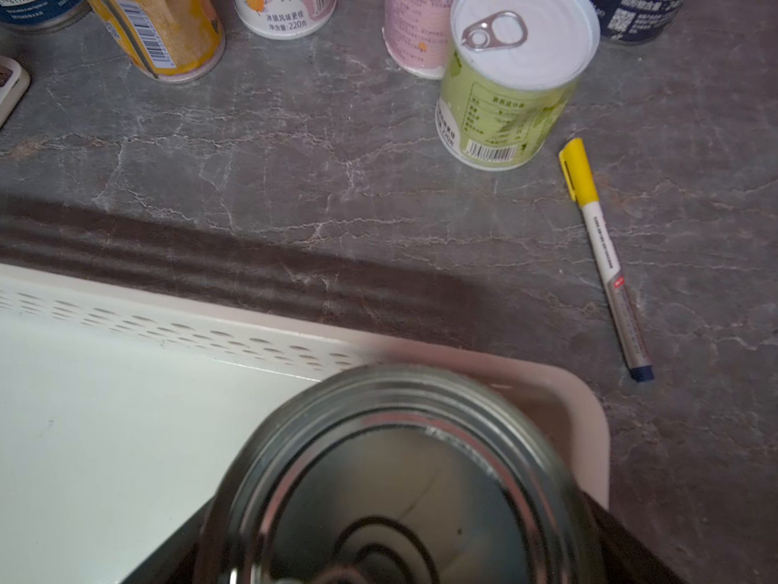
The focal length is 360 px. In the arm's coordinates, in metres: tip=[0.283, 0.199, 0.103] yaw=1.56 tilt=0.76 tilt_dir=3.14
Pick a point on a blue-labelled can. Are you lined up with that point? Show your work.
Blue-labelled can: pixel (399, 496)
Where the gripper would land, going straight down: (397, 515)
Error right in the image ≈ 0.001 m
Error up in the image ≈ 0.007 m
Image right, in the arm's axes = (cos(yaw), sin(yaw)) = (cos(1.56), sin(1.56)) = (0.011, 1.000)
Image up, in the arm's axes = (-sin(yaw), cos(yaw)) = (-1.000, 0.011)
Move = error right × image right + error up × image up = 0.001 × (0.011, 1.000) + 0.007 × (-1.000, 0.011) = (-0.007, 0.001) m
New position = tip + move = (0.283, 0.199) + (-0.007, 0.001) = (0.276, 0.200) m
Distance to move = √((-0.007)² + 0.001²) = 0.007 m
Lined up (within 0.02 m)? 0.007 < 0.02, so yes
